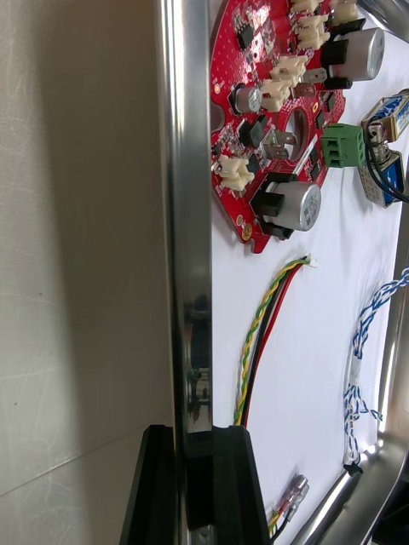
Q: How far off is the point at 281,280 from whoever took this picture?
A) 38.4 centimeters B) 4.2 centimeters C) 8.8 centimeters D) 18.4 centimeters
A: D
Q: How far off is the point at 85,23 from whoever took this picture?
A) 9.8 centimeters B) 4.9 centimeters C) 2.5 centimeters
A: A
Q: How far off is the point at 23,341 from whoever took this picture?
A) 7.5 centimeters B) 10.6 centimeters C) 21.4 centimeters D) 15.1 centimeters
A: B
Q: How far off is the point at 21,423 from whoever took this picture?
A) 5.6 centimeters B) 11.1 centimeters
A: B
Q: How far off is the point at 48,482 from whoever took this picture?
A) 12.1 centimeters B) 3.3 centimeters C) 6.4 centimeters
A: A
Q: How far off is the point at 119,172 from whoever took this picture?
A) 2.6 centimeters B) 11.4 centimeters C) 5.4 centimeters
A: B
